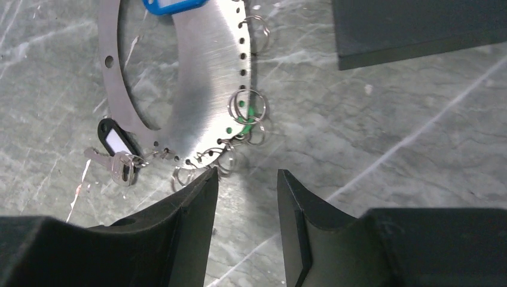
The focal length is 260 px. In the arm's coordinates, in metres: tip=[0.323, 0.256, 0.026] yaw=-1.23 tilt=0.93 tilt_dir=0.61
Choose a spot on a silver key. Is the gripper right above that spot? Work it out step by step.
Silver key: at (118, 164)
Where the gripper would land: (257, 172)
Offset right in the picture ≈ -0.109 m
Offset up in the picture ≈ 0.003 m
Picture right, in the arm's axes = (cos(yaw), sin(yaw)) = (cos(-1.23), sin(-1.23)) = (0.334, -0.942)
Picture up, in the arm's axes = (-sin(yaw), cos(yaw)) = (0.942, 0.334)
Move = offset right * picture right + offset up * picture up = -0.109 * (0.334, -0.942) + 0.003 * (0.942, 0.334) = (-0.034, 0.104) m
Goal = tip + move = (0.323, 0.256) + (-0.034, 0.104) = (0.289, 0.360) m
Length of the move = sqrt((-0.034)^2 + 0.104^2) = 0.109 m
Lined up (within 0.02 m)? 0.109 >= 0.02, so no
